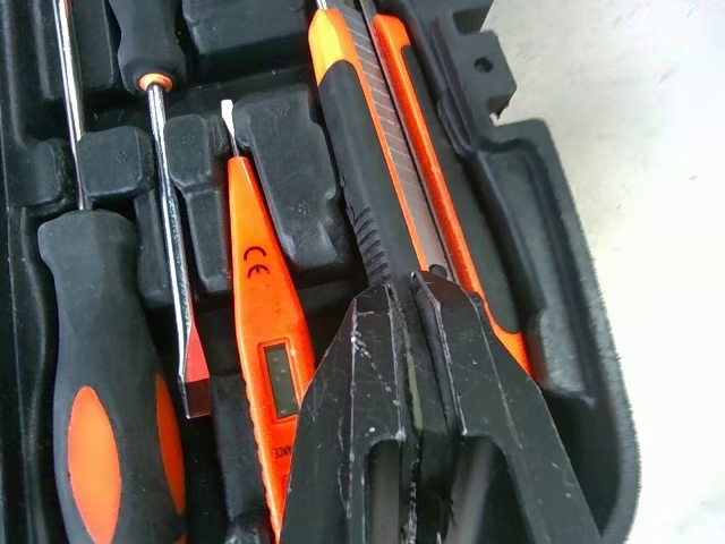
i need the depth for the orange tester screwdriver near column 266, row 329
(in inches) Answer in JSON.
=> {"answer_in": 4.1}
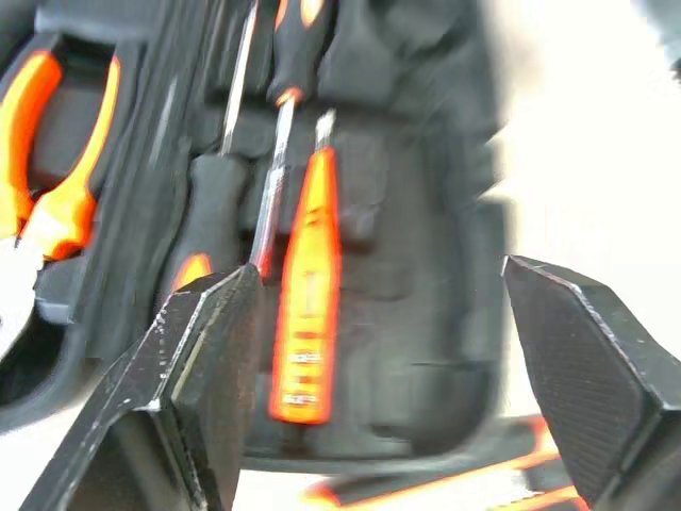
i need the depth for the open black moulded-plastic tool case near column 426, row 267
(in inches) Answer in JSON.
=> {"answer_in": 6.9}
